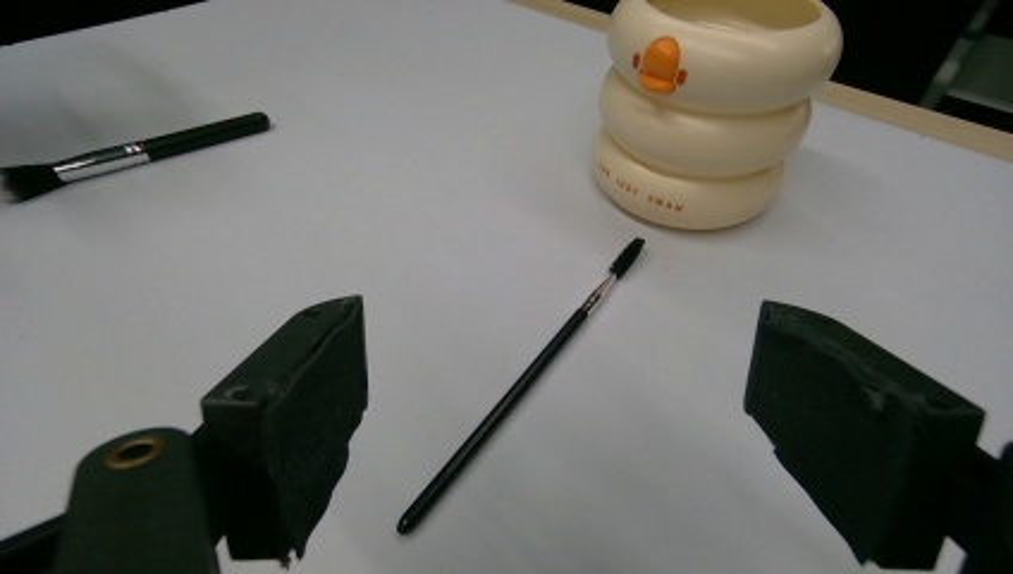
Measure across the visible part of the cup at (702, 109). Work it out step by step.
True size ≈ 9.6 cm
Edges: (599, 99), (808, 121)
Size in pixels = √((808 - 599)² + (121 - 99)²) = 210 px
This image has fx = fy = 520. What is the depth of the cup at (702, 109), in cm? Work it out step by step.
Distance = focal length · true size / size in pixels = 520 · 9.6 / 210 = 23.8 cm
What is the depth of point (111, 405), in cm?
20.3
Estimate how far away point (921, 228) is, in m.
0.270
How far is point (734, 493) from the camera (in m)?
0.173
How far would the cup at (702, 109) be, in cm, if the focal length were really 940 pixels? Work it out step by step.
Distance = focal length · true size / size in pixels = 940 · 9.6 / 210 = 43.0 cm
